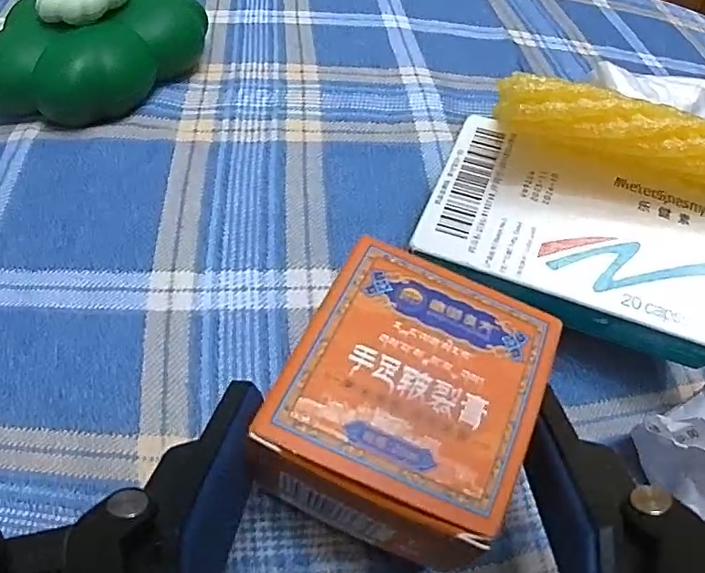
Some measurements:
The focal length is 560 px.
<question>Report the depth value at the surface at (336, 542).</question>
<answer>about 11.7cm</answer>
<question>Can you see whether the blue plaid table at (39, 285) or the green flower-shaped container at (94, 57) is farther from the camera?</question>
<answer>the green flower-shaped container</answer>
<question>Let me know whether the white medicine box at (586, 239) is farther from the camera than 30cm.</question>
<answer>no</answer>
<question>Measure how far the green flower-shaped container at (94, 57) and the surface at (131, 478) are from each other.</question>
<answer>about 13.7cm</answer>
<question>For the orange box at (413, 394) and the surface at (283, 550), which is farther from the camera?</question>
<answer>the surface at (283, 550)</answer>
<question>Pick the nearer of the surface at (523, 478) and the surface at (168, 157).</question>
<answer>the surface at (523, 478)</answer>
